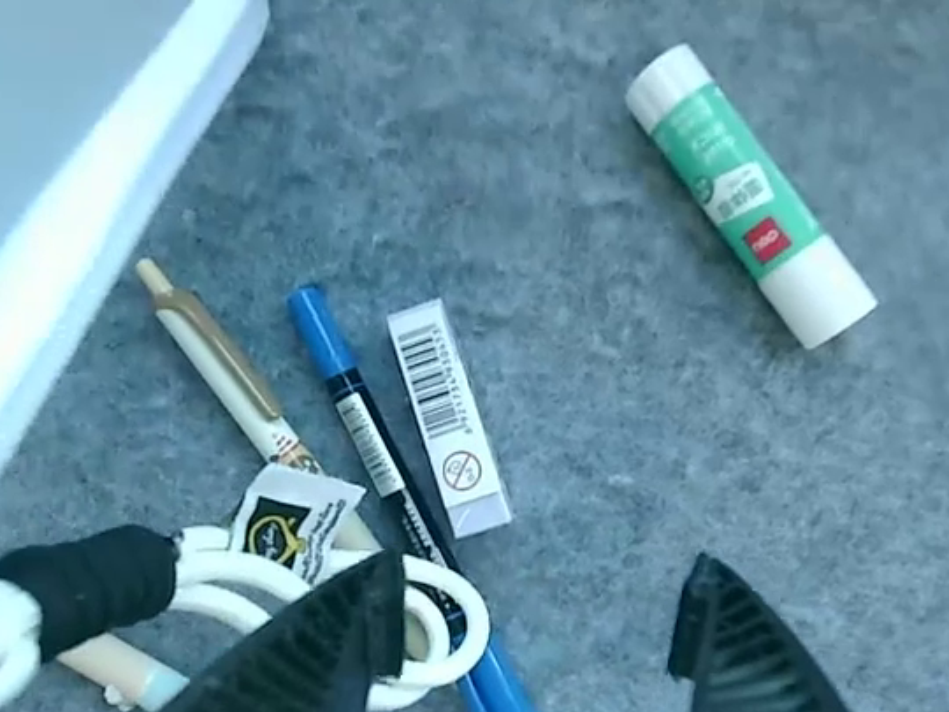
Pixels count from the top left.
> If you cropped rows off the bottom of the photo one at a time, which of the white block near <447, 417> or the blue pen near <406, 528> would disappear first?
The blue pen.
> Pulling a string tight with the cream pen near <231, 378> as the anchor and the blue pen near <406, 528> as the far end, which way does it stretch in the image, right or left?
Right.
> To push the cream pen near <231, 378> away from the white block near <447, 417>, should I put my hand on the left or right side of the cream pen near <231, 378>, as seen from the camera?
Right.
